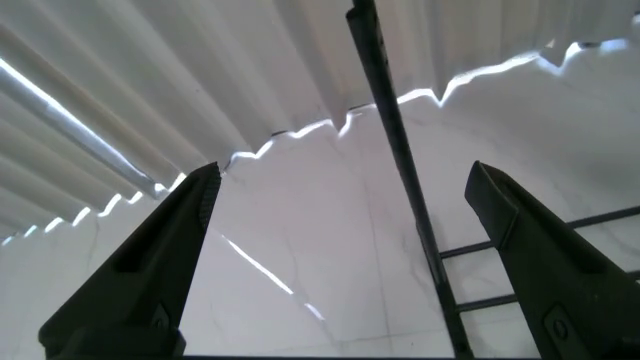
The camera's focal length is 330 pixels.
Query: Can you tell how far the spot at <584, 123> is from the camera?
[A] 180.8 cm
[B] 47.2 cm
[C] 92.3 cm
Result: C
Query: How far away from the viewer does the spot at <308, 251> sit?
[A] 101.6 cm
[B] 516.4 cm
[C] 174.7 cm
[D] 300.4 cm
Result: A
Query: Less than 61 cm from the camera: is that where the spot at <18, 125> is?
[A] No
[B] Yes
Result: A
Query: Which is at a greater distance from the camera, the spot at <227, 305> or the spot at <51, 174>?
[A] the spot at <227, 305>
[B] the spot at <51, 174>
Result: B
Query: Camera-to-spot at <558, 70> range?
[A] 63.3 cm
[B] 102.3 cm
[C] 24.3 cm
[D] 39.2 cm
Result: B
Query: What is the true 3D distance from the spot at <308, 251> to the spot at <18, 125>?
[A] 104.2 cm
[B] 459.3 cm
[C] 218.8 cm
Result: A
Query: I need to know: is the spot at <572, 113> over 200 cm from the camera?
[A] No
[B] Yes
Result: A
